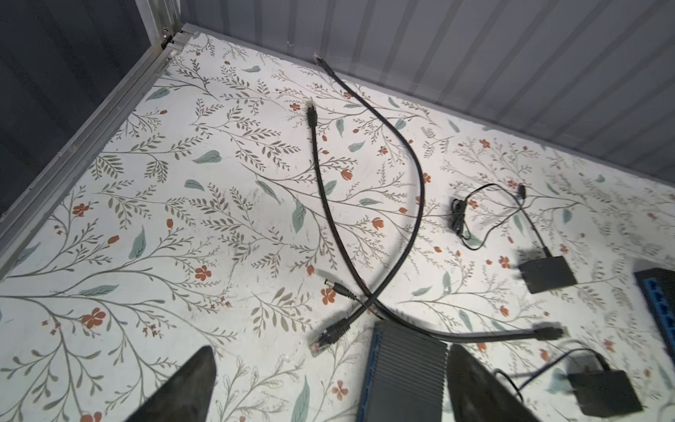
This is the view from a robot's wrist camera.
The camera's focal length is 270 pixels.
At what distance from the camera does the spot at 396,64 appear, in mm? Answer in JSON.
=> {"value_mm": 457}
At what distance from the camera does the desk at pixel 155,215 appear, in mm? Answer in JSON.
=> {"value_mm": 280}
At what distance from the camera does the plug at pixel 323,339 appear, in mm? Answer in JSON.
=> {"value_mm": 255}
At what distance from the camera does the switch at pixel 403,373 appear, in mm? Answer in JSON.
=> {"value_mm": 244}
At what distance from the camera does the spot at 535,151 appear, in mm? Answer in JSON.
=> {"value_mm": 472}
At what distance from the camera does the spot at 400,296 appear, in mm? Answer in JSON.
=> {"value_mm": 303}
